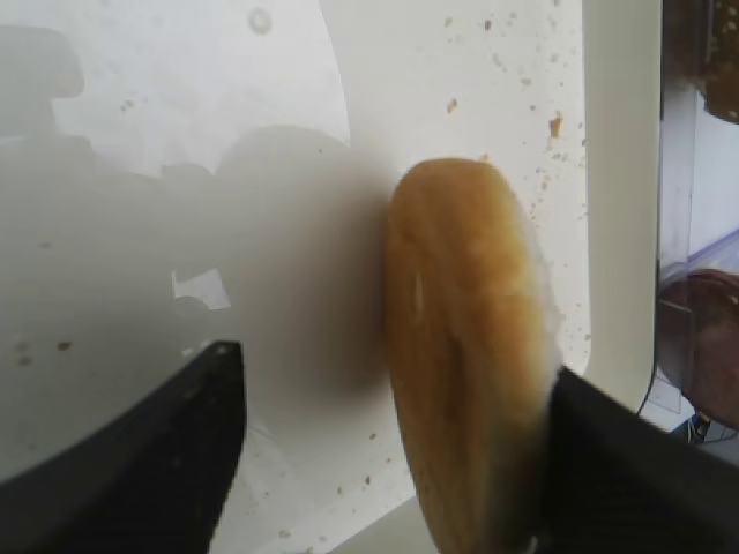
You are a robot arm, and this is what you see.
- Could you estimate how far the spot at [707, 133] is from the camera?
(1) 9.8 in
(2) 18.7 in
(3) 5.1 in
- (1)
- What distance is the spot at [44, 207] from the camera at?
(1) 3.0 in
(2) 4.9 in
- (2)
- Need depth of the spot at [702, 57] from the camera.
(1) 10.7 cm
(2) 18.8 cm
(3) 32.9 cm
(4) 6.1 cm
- (2)
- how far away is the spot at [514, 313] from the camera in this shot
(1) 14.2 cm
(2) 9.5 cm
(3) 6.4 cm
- (2)
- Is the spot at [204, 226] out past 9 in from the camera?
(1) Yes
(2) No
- (2)
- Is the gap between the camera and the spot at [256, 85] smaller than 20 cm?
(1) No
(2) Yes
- (2)
